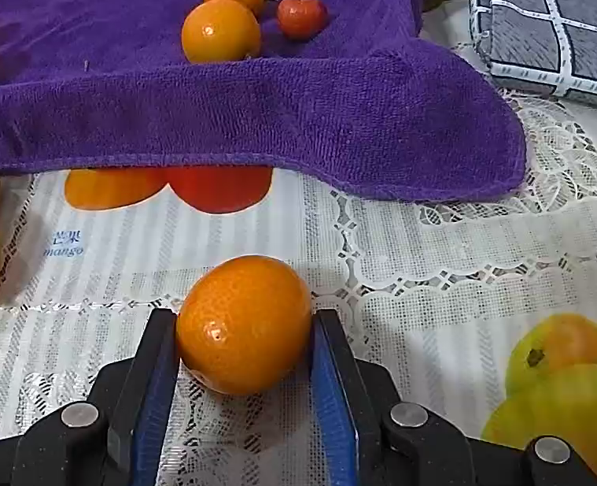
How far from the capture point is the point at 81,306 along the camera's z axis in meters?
0.143

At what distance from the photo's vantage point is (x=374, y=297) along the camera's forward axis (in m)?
0.138

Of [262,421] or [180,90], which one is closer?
[262,421]

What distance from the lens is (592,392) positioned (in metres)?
0.113

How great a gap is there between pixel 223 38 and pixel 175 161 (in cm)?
5.4

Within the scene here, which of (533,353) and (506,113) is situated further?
(506,113)

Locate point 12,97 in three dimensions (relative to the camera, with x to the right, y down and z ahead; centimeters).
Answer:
(-10.9, -5.5, 15.6)

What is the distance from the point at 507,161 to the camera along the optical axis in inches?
5.88

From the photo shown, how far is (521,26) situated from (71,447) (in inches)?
8.22

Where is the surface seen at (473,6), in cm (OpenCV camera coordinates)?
(8.5, -10.8, 19.9)

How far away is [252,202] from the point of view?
0.537 feet

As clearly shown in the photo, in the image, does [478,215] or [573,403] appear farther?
[478,215]

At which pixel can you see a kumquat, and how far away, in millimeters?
[245,324], 100 millimeters

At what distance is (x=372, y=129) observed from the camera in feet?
0.469

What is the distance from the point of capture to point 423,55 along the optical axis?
138 millimetres

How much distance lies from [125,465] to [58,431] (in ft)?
0.041

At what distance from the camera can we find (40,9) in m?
0.277

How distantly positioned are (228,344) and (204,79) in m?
0.090
